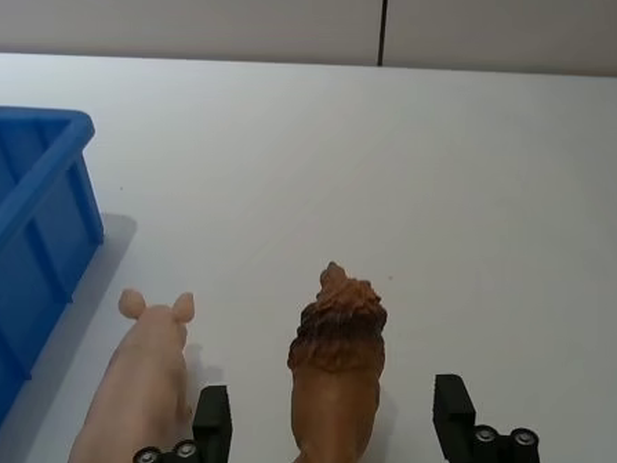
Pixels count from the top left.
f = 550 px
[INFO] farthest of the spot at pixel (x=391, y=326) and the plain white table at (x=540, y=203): plain white table at (x=540, y=203)
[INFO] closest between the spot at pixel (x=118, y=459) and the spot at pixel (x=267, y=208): spot at pixel (x=118, y=459)
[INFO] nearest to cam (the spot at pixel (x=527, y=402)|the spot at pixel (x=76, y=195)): spot at pixel (x=527, y=402)
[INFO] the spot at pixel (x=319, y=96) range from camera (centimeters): 47
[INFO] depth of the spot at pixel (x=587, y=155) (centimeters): 39
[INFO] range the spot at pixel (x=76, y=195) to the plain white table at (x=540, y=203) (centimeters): 28
